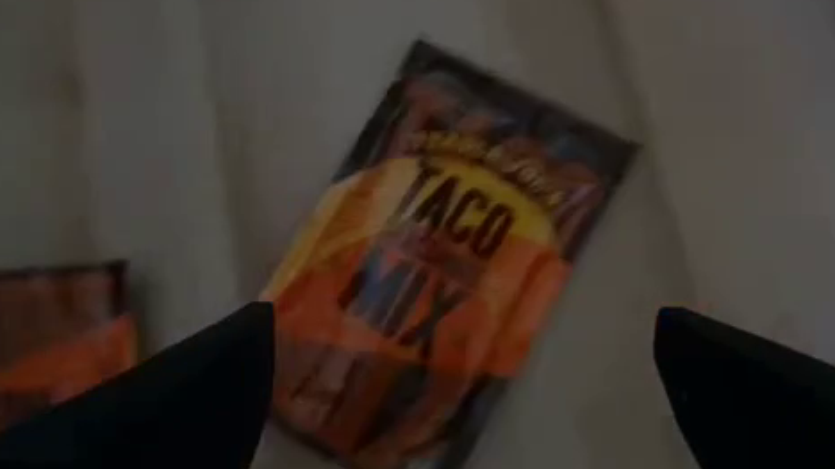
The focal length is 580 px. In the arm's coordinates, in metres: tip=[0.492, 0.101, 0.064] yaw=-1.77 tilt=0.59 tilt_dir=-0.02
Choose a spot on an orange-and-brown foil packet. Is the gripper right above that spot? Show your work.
Orange-and-brown foil packet: pixel (413, 287)
Where the gripper would land: (480, 333)
Error right in the image ≈ -0.019 m
Error up in the image ≈ 0.013 m
Image right, in the arm's axes = (cos(yaw), sin(yaw)) = (cos(-1.77), sin(-1.77)) = (-0.198, -0.980)
Image up, in the arm's axes = (-sin(yaw), cos(yaw)) = (0.980, -0.198)
Move = error right * image right + error up * image up = -0.019 * (-0.198, -0.980) + 0.013 * (0.980, -0.198) = (0.017, 0.016) m
New position = tip + move = (0.492, 0.101) + (0.017, 0.016) = (0.509, 0.117) m
Length of the move = sqrt(0.017^2 + 0.016^2) = 0.023 m
Lined up (within 0.02 m)? 0.023 >= 0.02, so no
